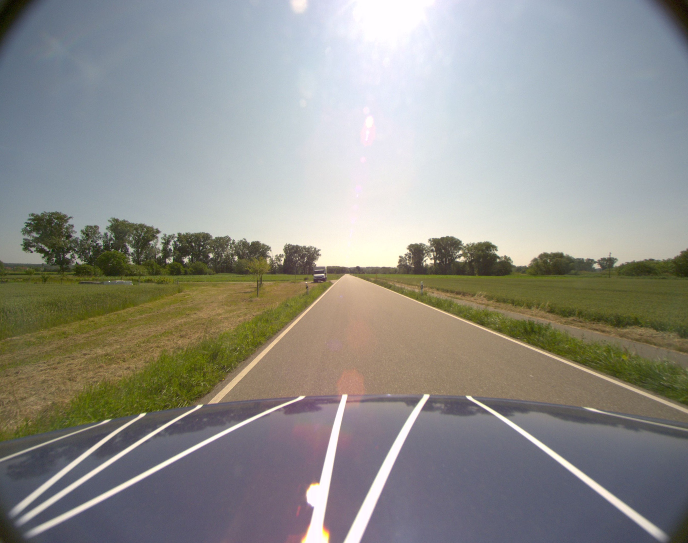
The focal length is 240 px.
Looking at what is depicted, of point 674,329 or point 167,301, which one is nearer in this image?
point 674,329

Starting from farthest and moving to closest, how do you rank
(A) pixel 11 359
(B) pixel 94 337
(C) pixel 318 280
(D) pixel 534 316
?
(C) pixel 318 280 → (D) pixel 534 316 → (B) pixel 94 337 → (A) pixel 11 359

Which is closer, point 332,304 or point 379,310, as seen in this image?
point 379,310

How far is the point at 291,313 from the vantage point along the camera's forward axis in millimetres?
9109

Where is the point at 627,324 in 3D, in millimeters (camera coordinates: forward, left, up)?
(8214, -9586, -1696)

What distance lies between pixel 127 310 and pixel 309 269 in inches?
1491

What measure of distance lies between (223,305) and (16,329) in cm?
865

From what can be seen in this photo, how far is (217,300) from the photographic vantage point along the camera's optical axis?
19038 millimetres

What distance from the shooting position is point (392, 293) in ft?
63.1

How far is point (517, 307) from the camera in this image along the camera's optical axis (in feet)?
43.8

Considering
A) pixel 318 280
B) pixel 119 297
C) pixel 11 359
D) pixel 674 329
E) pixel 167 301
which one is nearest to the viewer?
pixel 11 359

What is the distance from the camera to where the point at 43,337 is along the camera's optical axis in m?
8.23

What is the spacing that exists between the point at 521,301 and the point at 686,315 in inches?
213

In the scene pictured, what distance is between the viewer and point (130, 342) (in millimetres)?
7722

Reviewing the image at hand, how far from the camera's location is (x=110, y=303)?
43.1ft

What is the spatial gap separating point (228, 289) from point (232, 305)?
1633cm

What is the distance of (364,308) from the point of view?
10764mm

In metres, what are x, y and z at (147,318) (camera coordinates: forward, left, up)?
(11.68, 9.57, -2.13)

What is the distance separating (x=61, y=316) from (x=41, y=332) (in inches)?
58.6

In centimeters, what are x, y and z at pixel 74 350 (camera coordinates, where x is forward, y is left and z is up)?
(703, 788, -221)

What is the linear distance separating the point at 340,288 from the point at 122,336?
17.7 m

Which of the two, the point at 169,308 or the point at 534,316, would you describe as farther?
the point at 169,308

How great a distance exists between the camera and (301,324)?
25.8ft
